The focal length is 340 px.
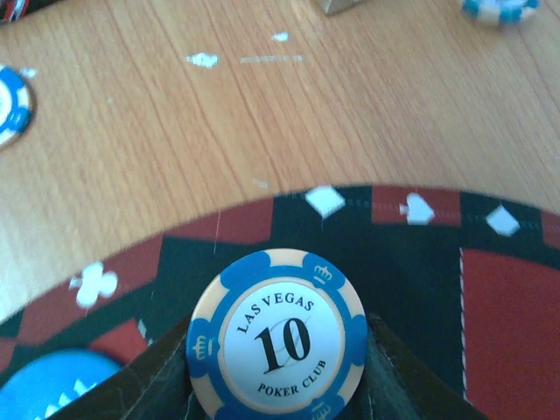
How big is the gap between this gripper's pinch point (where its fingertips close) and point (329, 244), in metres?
0.051

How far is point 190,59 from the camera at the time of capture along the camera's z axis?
0.151 m

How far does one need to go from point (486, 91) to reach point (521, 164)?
4.1 cm

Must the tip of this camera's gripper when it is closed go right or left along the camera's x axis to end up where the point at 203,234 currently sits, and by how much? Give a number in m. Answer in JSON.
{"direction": "left", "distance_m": 0.031}

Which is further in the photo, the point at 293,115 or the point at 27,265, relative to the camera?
the point at 293,115

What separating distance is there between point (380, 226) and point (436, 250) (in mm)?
27

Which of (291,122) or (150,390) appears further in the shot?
(291,122)

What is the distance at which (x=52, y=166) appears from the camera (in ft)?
0.435

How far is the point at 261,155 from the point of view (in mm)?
146

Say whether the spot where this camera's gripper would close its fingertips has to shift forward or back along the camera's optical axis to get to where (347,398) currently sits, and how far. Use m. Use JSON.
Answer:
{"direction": "back", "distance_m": 0.023}

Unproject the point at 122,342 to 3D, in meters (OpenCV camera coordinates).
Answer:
(-0.056, 0.048, 0.120)

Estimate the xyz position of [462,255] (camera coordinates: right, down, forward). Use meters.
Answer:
(0.080, 0.020, 0.148)

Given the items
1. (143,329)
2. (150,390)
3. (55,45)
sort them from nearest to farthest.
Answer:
(150,390) → (143,329) → (55,45)

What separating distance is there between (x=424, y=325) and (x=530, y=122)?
0.119 m

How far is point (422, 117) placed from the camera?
0.534 feet

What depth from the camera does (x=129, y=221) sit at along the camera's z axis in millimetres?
132

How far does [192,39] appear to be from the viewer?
0.153 metres

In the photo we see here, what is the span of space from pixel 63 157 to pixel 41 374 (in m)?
0.078

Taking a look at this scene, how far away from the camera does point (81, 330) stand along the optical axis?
4.69 inches

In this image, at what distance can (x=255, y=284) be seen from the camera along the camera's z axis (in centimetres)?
7.0

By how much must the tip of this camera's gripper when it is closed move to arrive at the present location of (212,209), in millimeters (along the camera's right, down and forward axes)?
(-29, -32, 43)

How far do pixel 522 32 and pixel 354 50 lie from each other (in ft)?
0.326

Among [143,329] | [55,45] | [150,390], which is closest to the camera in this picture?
[150,390]

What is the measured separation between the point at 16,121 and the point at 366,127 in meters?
0.144

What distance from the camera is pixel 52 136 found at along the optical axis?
0.135 metres

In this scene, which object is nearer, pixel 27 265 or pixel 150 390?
pixel 150 390

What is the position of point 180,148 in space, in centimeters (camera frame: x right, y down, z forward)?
(-4.1, -2.5, 14.2)
